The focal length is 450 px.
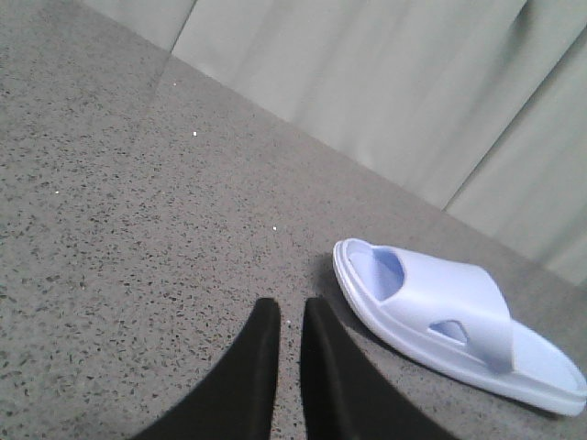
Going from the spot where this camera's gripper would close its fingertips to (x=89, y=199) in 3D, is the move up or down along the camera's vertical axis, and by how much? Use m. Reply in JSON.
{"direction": "up", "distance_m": 0.035}

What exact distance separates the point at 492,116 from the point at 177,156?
0.432 metres

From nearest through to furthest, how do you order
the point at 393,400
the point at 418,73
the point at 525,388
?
1. the point at 393,400
2. the point at 525,388
3. the point at 418,73

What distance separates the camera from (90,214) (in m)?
0.267

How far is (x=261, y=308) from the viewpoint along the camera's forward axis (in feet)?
0.341

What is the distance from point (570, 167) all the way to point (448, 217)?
180mm

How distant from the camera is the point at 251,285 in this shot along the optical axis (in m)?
0.292

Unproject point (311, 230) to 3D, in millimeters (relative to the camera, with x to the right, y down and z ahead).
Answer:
(15, 25, 397)

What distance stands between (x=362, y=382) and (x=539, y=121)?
24.68 inches

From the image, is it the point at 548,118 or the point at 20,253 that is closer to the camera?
the point at 20,253

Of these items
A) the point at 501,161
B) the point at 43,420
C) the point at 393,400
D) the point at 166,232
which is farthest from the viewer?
the point at 501,161

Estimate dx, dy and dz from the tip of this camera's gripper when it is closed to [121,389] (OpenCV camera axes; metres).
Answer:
(-0.072, 0.046, 0.076)

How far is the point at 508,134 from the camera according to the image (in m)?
0.613

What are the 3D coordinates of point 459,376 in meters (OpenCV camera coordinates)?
(0.115, 0.122, 0.318)

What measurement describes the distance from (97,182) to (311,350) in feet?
0.793

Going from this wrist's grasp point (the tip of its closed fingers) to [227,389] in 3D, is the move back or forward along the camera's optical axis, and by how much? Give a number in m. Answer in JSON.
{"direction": "back", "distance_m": 0.044}

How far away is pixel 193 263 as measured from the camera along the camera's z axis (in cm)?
27.9

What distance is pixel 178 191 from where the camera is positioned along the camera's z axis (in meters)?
0.335

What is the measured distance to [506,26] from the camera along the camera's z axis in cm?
55.5

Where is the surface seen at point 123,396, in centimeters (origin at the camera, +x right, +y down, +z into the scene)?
(-7.1, 8.1, 19.1)

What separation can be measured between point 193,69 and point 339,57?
188 mm

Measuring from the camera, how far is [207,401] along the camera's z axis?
0.069 metres

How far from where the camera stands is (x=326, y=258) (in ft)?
1.216

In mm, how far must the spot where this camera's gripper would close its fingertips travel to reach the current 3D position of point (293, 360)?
153

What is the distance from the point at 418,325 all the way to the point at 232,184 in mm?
187

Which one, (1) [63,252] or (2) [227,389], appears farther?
(1) [63,252]

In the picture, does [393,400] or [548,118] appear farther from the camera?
[548,118]
